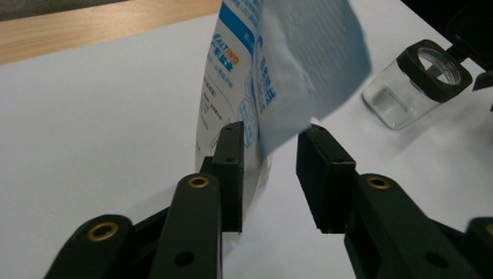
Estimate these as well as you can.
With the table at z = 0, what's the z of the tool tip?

0.127 meters

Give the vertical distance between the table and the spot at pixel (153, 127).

0.000 meters

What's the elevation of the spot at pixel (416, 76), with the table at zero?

0.074 meters

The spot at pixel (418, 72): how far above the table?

0.078 meters

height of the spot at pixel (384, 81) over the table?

0.042 meters

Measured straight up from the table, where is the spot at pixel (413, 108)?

0.043 meters

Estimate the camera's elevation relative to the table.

0.218 meters

